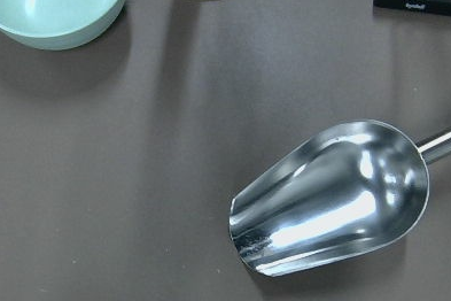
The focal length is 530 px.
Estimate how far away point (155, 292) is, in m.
0.417
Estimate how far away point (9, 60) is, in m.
0.468
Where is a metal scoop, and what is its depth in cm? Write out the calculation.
Pixel: (348, 192)
Edge pixels: (371, 121), (406, 234)
Size in pixels = √((406 − 371)² + (234 − 121)²) = 118 px
Real size ≈ 8.8 cm
Distance = focal length × real size ÷ size in pixels = 530 × 8.8 ÷ 118 = 39.5 cm
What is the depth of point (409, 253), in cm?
41.6
